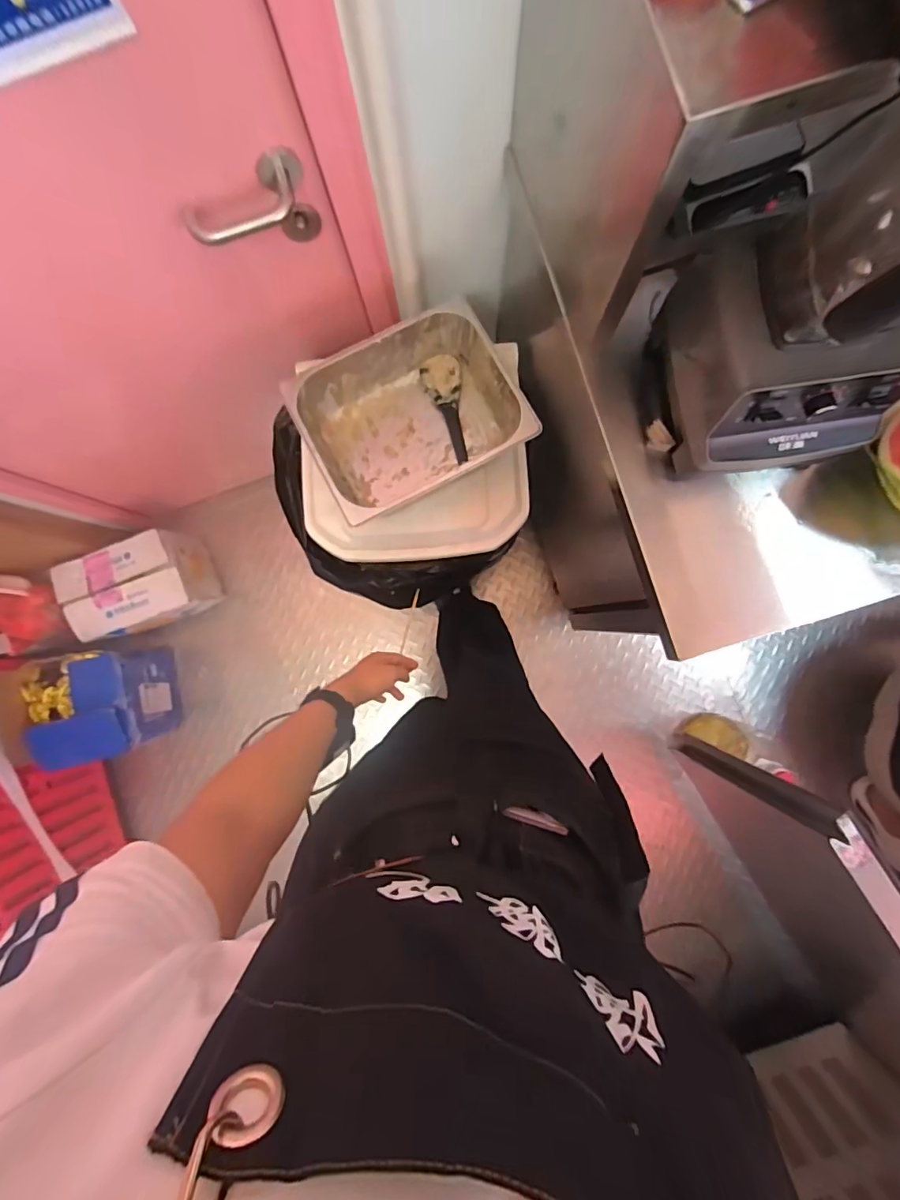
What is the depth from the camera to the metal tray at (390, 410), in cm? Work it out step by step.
Edges: (314, 459), (502, 364)
Actual size parallel to the image plane ≈ 34.4 cm
Size in the image = sqrt((502 - 314)^2 + (459 - 364)^2) = 211 px
Focal length ≈ 490 px
Distance = focal length * actual size / size in the image = 490 * 34.4 / 211 = 79.9 cm
